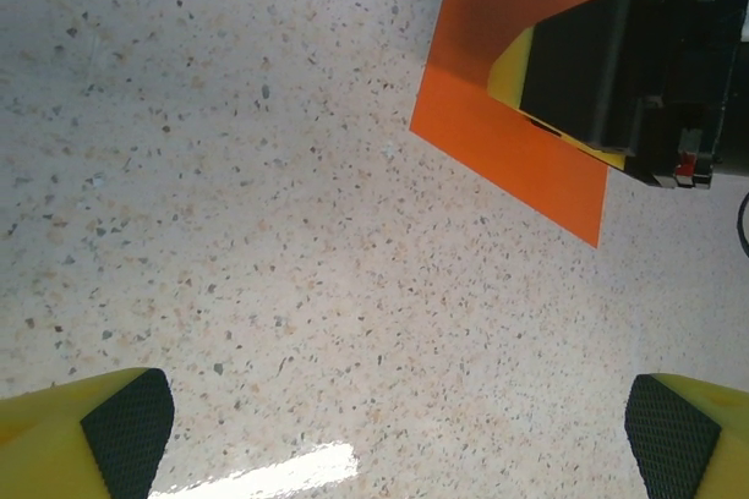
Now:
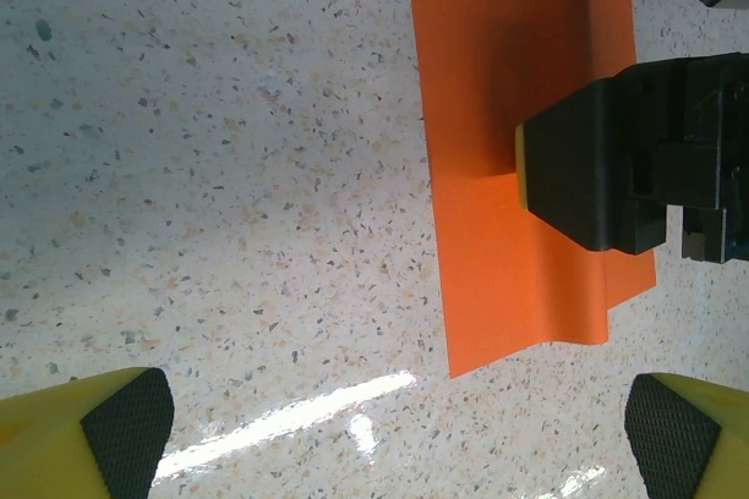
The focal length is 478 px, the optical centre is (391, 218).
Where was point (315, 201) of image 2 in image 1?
[405, 240]
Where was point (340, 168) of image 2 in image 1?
[424, 218]
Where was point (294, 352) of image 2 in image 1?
[379, 356]
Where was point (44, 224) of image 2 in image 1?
[242, 225]
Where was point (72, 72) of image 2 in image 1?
[276, 122]
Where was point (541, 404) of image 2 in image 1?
[539, 437]
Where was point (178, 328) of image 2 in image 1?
[309, 320]
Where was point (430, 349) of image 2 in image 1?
[467, 372]
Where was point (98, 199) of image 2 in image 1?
[276, 213]
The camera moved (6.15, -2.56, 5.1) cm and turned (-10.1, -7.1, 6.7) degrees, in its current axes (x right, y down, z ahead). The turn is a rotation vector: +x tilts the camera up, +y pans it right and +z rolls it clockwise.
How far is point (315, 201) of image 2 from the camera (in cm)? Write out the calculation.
Same point in image 1: (405, 240)
Lens distortion: small
Corrected for the turn = (405, 240) rotated by (10.1, 7.1, -6.7) degrees = (463, 150)
Shift in x = 463 − 315 = 148 px
Pixels from centre = 463 − 391 = 72 px
Depth = (focal length × move right − pixels from centre × move ahead) / shift = (478 × 6.15 − 72 × 5.1) / 148 = (2939.7 − 367.2) / 148 = 2572.5 / 148 = 17.4 cm
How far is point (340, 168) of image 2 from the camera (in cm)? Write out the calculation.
Same point in image 1: (424, 218)
Lens distortion: small
Corrected for the turn = (424, 218) rotated by (10.1, 7.1, -6.7) degrees = (480, 125)
Shift in x = 480 − 340 = 140 px
Pixels from centre = 480 − 391 = 89 px
Depth = (focal length × move right − pixels from centre × move ahead) / shift = (478 × 6.15 − 89 × 5.1) / 140 = (2939.7 − 453.9) / 140 = 2485.8 / 140 = 17.8 cm
